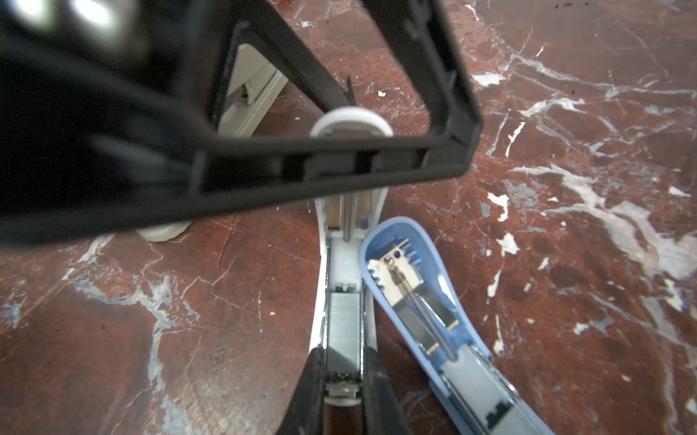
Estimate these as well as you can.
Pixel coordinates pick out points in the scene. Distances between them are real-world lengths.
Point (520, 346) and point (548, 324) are 1.6 cm apart.
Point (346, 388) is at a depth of 9.0 cm.
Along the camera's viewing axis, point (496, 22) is 21.1 cm out.
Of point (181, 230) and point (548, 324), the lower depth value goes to point (548, 324).
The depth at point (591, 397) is 9.4 cm.
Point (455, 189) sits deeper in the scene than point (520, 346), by 3.7 cm.
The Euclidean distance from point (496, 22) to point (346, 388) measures 28.1 cm.
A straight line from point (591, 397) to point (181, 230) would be 20.1 cm long.
